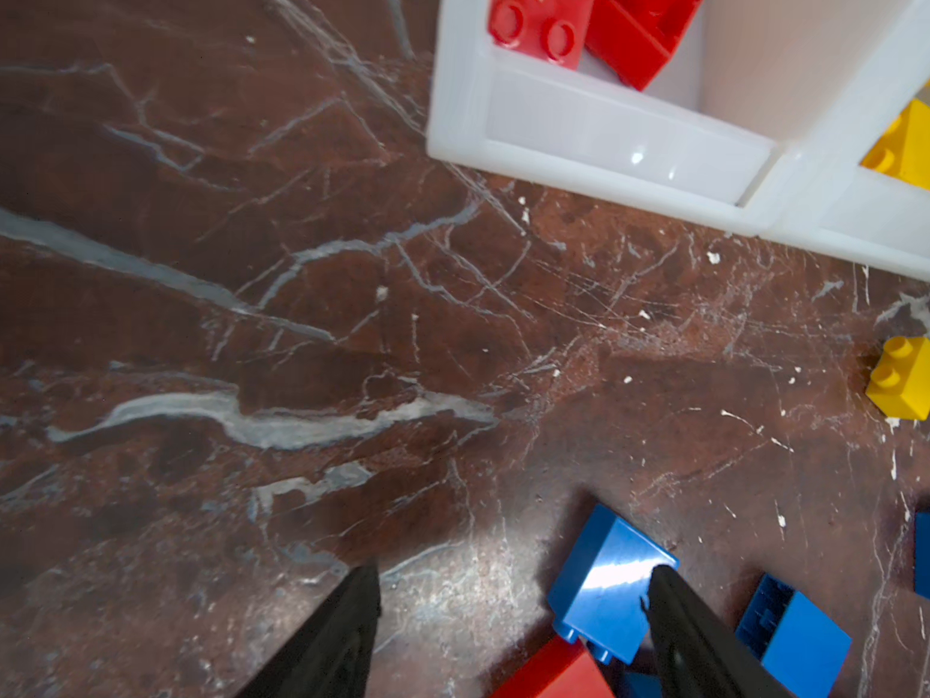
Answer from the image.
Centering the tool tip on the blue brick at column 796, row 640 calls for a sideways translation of 0.116 m right.
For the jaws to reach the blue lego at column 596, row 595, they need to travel 0.030 m right, 0.044 m down and 0.029 m forward.
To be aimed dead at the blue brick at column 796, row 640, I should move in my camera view down.
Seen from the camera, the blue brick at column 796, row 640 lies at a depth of 0.163 m.
